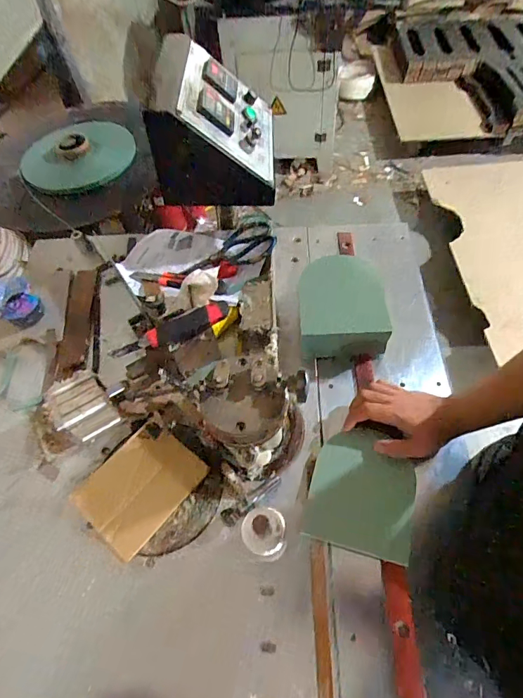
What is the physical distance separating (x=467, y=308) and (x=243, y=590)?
1.452 m

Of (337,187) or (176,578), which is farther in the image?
(337,187)

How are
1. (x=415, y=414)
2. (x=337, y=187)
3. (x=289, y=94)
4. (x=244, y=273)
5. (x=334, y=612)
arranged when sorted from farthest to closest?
1. (x=337, y=187)
2. (x=289, y=94)
3. (x=244, y=273)
4. (x=415, y=414)
5. (x=334, y=612)

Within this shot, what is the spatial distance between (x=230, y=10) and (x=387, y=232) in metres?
1.254

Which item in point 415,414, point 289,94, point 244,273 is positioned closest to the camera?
point 415,414

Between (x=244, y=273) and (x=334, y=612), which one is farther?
(x=244, y=273)

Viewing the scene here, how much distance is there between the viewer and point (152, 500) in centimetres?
60.6

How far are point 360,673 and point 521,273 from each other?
163.3 cm

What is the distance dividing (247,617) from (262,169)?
2.407 feet

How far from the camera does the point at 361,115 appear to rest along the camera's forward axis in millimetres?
2505

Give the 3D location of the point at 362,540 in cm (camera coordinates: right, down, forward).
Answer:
(14.1, 26.7, 56.8)

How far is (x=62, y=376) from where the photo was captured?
0.745m

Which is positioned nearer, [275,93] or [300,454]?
[300,454]

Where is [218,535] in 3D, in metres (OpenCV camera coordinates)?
(-0.061, 0.263, 0.574)

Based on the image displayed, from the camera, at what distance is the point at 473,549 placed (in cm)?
53.8

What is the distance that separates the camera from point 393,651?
0.510 metres

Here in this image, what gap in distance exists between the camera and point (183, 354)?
66.2 centimetres

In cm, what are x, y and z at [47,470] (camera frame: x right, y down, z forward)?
(-33.8, 19.1, 64.3)

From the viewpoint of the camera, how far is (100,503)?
60.4 cm

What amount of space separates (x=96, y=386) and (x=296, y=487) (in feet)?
1.130

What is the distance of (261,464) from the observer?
627 millimetres

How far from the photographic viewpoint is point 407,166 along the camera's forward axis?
2220mm

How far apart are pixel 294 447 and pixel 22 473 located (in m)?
0.431
